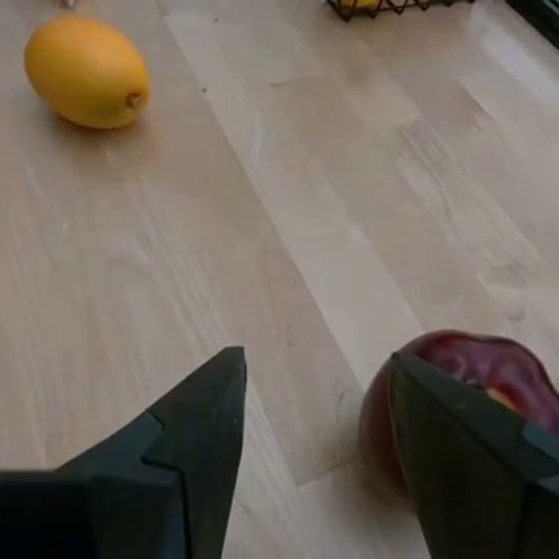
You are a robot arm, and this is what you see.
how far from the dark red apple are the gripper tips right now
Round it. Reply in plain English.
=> approx 9cm
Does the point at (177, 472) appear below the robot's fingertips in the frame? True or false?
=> True.
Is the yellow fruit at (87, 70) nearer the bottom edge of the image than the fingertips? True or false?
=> False.
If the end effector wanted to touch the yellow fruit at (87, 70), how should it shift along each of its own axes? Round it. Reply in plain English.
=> Move the gripper 11cm to the left, 7cm up and 20cm forward.
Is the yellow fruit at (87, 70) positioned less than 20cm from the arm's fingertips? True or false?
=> false
